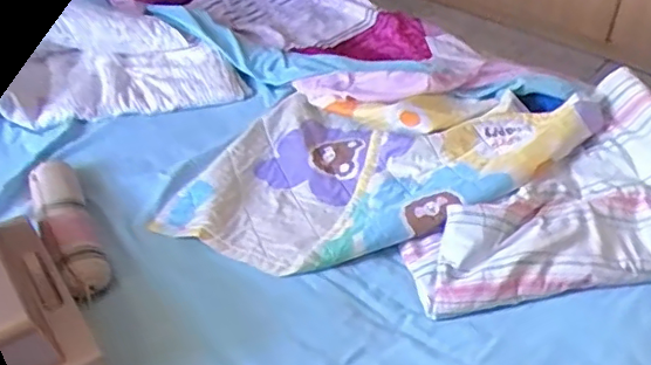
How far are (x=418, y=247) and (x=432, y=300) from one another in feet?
0.387

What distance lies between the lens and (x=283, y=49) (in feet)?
5.282

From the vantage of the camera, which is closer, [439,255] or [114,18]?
[439,255]

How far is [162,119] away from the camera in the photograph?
139.5cm

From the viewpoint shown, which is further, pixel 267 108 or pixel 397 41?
pixel 397 41

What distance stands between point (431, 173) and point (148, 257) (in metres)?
0.541

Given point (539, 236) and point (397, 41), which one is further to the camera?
point (397, 41)

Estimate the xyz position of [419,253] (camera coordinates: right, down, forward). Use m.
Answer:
(0.163, 0.123, 1.134)

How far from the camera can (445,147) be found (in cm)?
126.4

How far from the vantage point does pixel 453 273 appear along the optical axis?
1073mm

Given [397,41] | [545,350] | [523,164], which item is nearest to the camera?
[545,350]

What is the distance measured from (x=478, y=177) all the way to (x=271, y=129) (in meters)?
0.457

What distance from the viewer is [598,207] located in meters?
1.154

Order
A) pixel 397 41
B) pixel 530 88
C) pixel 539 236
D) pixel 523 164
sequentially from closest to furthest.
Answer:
pixel 539 236 < pixel 523 164 < pixel 530 88 < pixel 397 41

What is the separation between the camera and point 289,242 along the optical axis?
1.133 meters

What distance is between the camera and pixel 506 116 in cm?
131.7

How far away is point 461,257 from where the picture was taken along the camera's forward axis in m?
1.081

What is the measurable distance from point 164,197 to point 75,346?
0.391 metres

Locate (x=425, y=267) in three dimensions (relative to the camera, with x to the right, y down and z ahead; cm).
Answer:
(16.7, 14.2, 109.5)

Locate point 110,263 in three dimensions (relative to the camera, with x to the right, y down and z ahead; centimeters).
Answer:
(-36.2, 13.7, 110.4)

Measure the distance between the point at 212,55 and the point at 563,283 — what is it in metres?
0.888

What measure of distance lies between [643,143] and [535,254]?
1.144 ft

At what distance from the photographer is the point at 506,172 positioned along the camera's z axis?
46.85 inches
